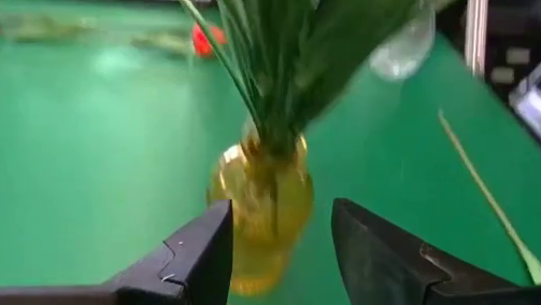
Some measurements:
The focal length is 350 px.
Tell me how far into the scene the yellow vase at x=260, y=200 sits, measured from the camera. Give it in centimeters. Approximately 19 centimeters.
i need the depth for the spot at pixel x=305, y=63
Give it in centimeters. Approximately 12 centimeters.
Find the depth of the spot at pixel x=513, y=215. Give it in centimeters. Approximately 36 centimeters.
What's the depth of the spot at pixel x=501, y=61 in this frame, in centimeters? Approximately 68 centimeters.
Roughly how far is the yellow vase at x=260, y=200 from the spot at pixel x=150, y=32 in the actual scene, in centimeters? Approximately 36 centimeters.
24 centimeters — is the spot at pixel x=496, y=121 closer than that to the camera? No.
